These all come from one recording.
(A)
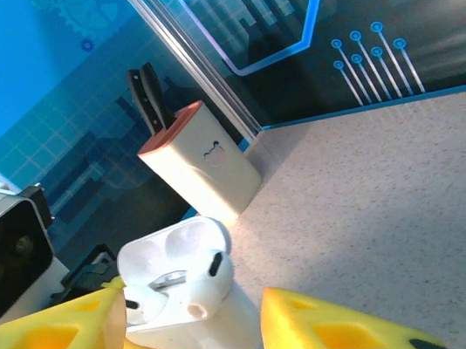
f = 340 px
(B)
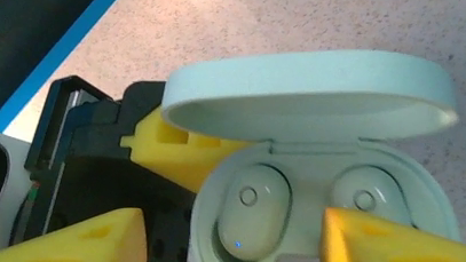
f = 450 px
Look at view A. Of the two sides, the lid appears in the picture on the left.
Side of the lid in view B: right.
